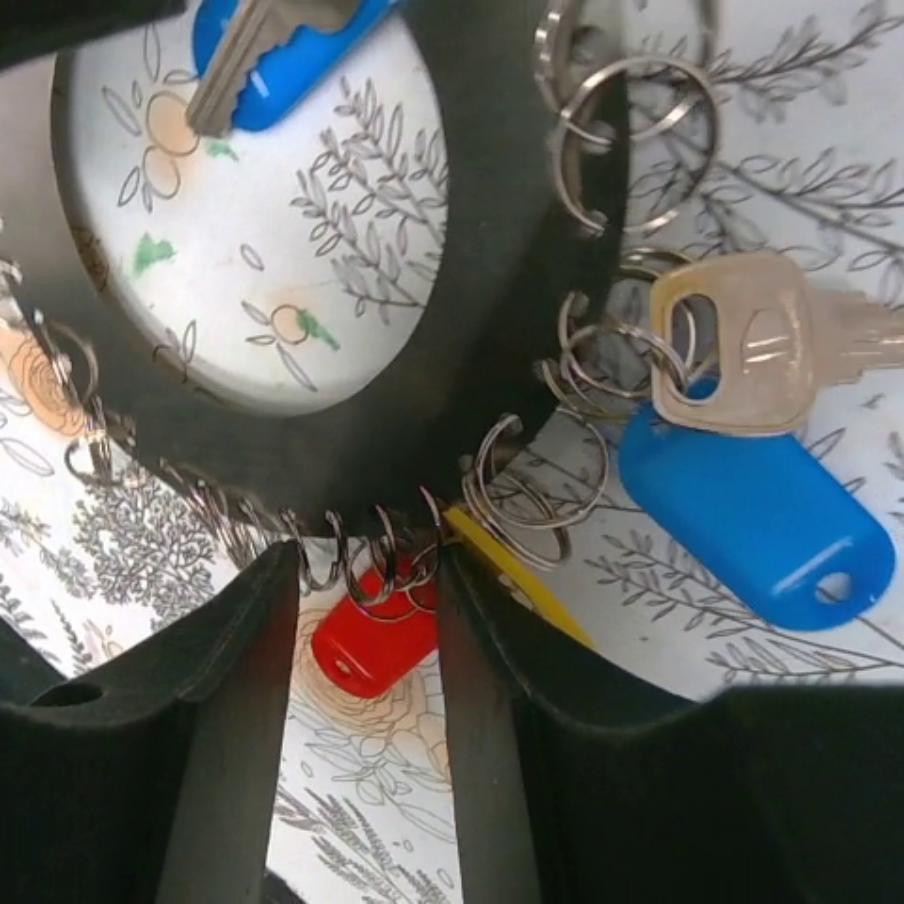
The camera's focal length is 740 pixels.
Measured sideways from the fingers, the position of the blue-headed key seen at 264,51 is 1.6 cm left.
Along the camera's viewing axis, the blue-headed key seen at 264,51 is 11.8 cm out.
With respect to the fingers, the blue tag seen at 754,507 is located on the right.
